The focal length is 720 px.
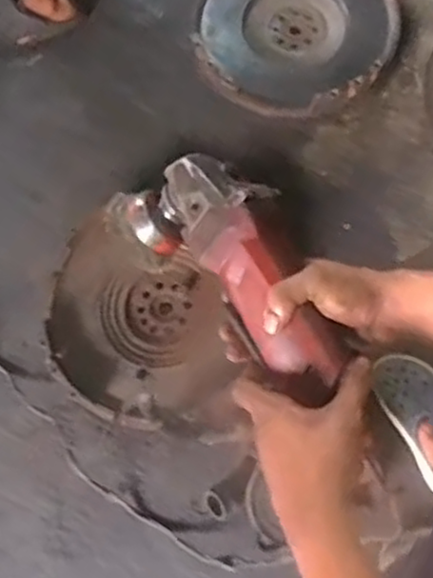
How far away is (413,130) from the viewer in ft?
5.41

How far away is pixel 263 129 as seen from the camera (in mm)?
1693

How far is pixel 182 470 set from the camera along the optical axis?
150.2 cm

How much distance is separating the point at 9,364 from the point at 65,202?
36.2cm

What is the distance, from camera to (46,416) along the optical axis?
1.52 metres

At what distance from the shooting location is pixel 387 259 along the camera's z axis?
156.5 cm

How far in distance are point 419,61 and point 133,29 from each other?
735mm

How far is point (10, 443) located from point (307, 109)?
3.090 ft

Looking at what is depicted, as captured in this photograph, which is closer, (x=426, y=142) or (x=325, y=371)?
(x=325, y=371)

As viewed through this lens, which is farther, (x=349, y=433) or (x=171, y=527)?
(x=171, y=527)

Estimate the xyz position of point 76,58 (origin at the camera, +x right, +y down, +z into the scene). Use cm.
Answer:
(-34.8, -58.0, 178.9)

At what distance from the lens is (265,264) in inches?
22.13

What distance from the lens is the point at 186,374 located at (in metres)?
1.52

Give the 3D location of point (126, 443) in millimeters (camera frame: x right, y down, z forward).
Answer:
(-179, 308, 1523)

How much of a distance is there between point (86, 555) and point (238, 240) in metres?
1.10

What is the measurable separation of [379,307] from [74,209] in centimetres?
116.0

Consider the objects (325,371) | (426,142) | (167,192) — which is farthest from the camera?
(426,142)

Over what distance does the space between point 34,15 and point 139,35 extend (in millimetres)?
253

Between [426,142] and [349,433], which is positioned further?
[426,142]

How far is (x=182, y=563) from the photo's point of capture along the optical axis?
56.57 inches

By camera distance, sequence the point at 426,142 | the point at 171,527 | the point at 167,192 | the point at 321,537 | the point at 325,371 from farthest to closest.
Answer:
the point at 426,142 > the point at 171,527 > the point at 167,192 > the point at 325,371 > the point at 321,537

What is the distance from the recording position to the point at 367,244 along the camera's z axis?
1571 mm

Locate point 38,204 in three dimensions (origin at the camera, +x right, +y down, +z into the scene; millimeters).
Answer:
(-380, -187, 1579)
